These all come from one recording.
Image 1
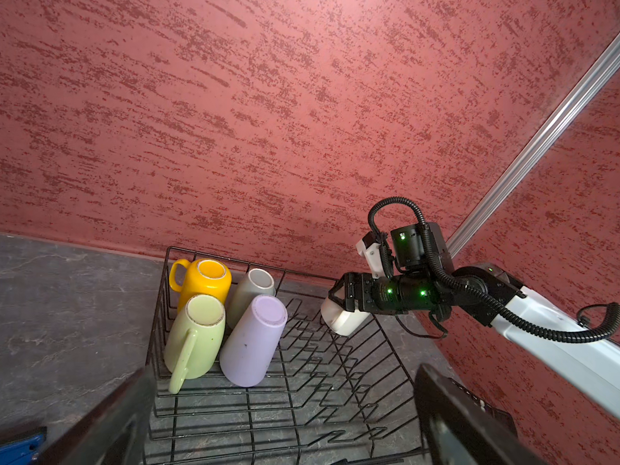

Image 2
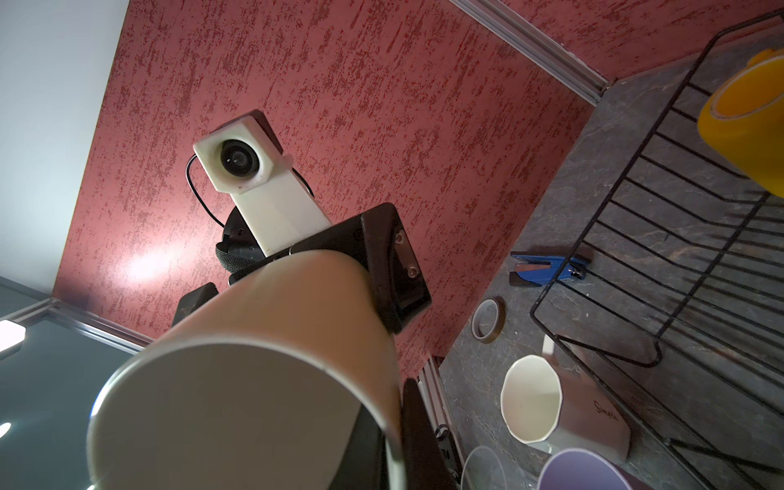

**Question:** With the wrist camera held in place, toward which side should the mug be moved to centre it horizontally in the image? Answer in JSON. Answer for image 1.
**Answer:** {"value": "right"}

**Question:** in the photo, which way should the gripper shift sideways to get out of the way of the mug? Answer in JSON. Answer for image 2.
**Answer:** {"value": "left"}

